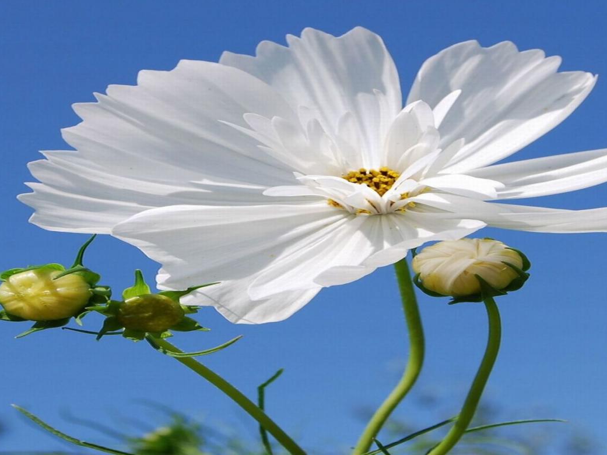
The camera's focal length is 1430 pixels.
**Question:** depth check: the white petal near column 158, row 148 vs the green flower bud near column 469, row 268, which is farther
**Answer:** The white petal.

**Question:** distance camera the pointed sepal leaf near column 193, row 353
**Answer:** 15.7 cm.

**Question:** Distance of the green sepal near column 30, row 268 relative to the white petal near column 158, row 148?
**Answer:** 3.0 cm.

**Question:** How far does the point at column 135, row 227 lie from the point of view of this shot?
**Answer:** 16.1 cm.

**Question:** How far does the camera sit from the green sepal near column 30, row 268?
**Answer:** 15.9 cm.

